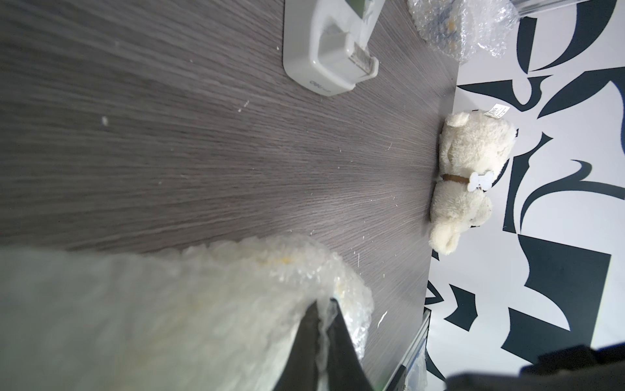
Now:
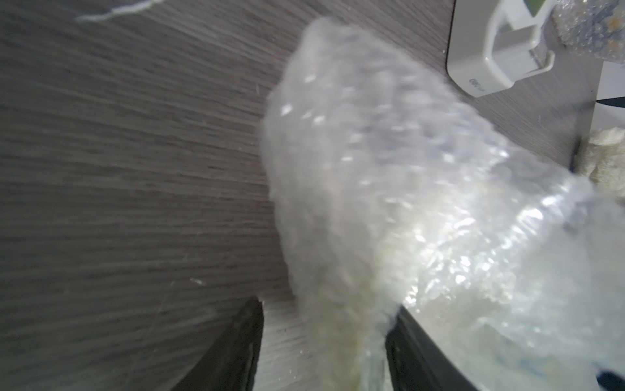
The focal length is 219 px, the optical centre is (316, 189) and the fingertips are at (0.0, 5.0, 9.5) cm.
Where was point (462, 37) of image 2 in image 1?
[292, 36]
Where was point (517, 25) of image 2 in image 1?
[345, 27]
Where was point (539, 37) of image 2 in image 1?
[354, 45]
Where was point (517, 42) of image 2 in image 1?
[336, 48]
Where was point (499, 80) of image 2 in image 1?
[337, 83]
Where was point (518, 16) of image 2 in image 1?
[345, 18]
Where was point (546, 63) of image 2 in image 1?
[371, 69]
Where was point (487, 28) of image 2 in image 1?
[311, 28]
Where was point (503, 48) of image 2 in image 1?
[326, 52]
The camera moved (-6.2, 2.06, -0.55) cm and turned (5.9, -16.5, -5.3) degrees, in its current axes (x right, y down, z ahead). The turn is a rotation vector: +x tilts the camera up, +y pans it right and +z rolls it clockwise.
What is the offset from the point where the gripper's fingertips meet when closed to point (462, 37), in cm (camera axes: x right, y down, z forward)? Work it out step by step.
Same point in image 1: (292, 36)
Lens distortion: small
With the camera's turn undone = (292, 36) rotated by (-5.9, 16.5, 5.3) degrees = (368, 66)
Parallax in x = 368 − 462 = -94 px
Pixels from centre = 368 − 316 = 52 px
Depth = (focal length × move right − pixels from centre × move ahead) / parallax = (219 × (-6.2) − 52 × (-0.55)) / (-94) = (-1357.8 − (-28.6)) / (-94) = -1329.2 / (-94) = 14.1 cm
Right of the camera ≈ 9.4 cm
Down from the camera ≈ -9.2 cm
Offset = (right, down, depth) − fingertips = (9.4, -9.2, 14.1) − (0.0, 5.0, 9.5) = (9.4, -14.2, 4.6) cm
Would closing now pinch that exact spot? no
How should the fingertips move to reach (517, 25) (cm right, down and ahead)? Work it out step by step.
Same point in image 1: (345, 27)
Lens distortion: small
With the camera's turn undone = (345, 27) rotated by (-5.9, 16.5, 5.3) degrees = (424, 53)
Parallax in x = 424 − 517 = -93 px
Pixels from centre = 424 − 316 = 108 px
Depth = (focal length × move right − pixels from centre × move ahead) / parallax = (219 × (-6.2) − 108 × (-0.55)) / (-93) = (-1357.8 − (-59.4)) / (-93) = -1298.4 / (-93) = 14.0 cm
Right of the camera ≈ 12.9 cm
Down from the camera ≈ -9.9 cm
Offset = (right, down, depth) − fingertips = (12.9, -9.9, 14.0) − (0.0, 5.0, 9.5) = (12.9, -14.9, 4.5) cm
Would closing now pinch that exact spot? no
